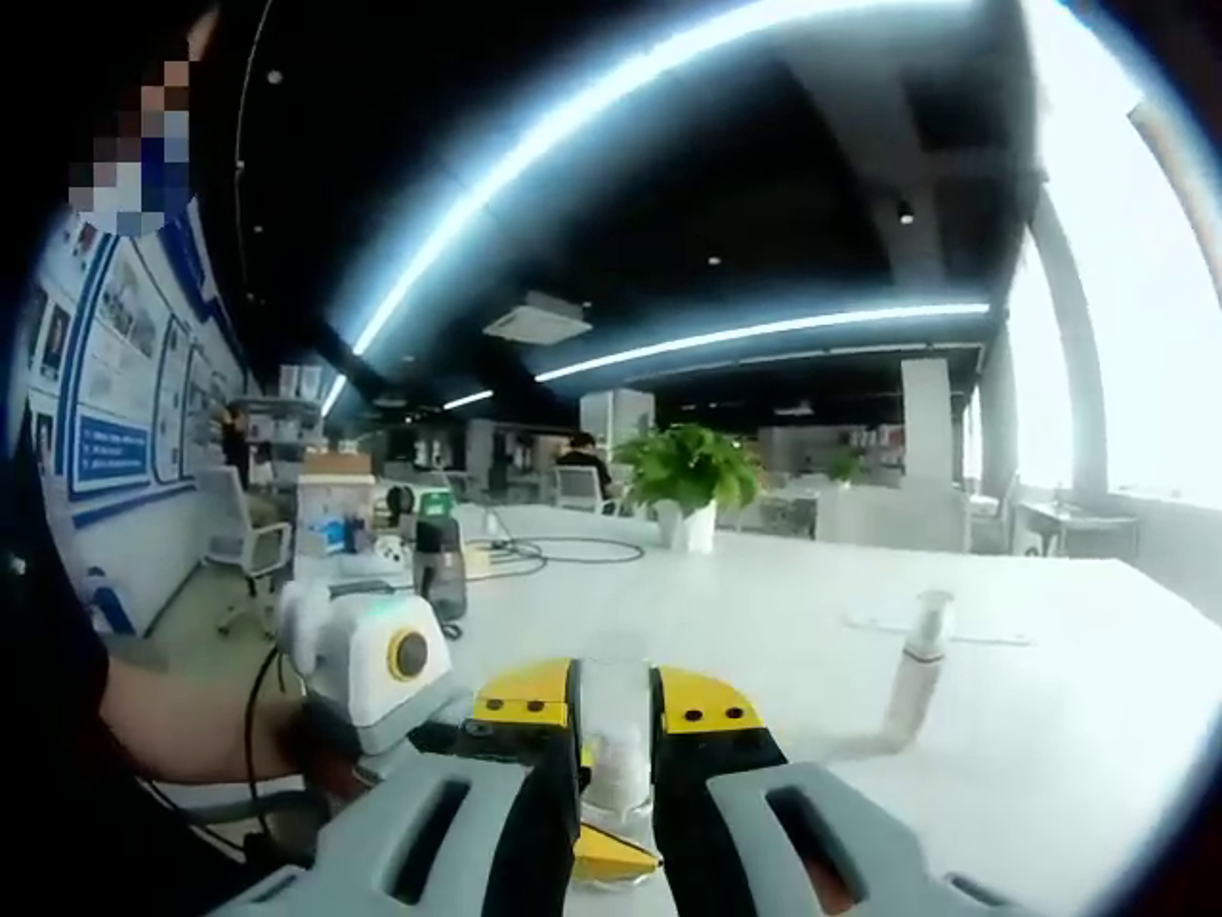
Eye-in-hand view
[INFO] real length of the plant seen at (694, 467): 29.7 centimeters
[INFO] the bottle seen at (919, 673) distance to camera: 20.0 centimeters
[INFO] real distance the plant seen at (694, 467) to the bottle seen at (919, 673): 73.3 centimeters
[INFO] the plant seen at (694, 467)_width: 21.0 centimeters
